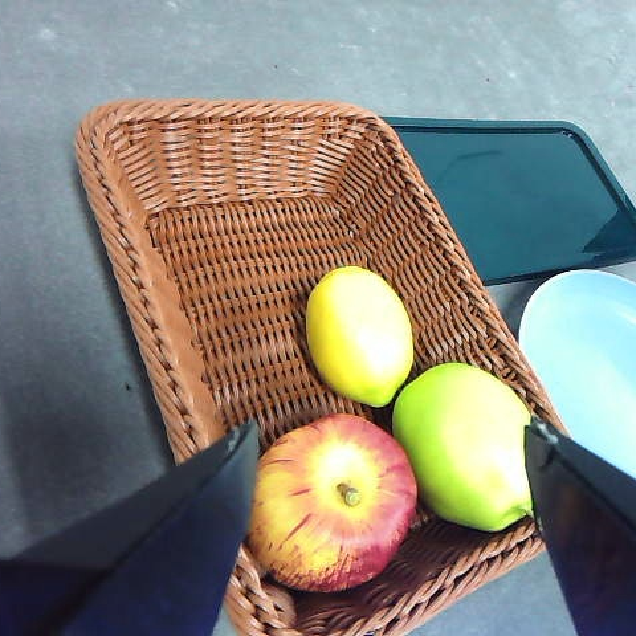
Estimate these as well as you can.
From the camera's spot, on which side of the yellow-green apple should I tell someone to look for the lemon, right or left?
Left.
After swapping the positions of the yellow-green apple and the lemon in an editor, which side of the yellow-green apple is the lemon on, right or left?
Right.
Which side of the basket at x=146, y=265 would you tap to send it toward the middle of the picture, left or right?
Left.
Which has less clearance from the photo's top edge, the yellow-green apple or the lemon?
The lemon.
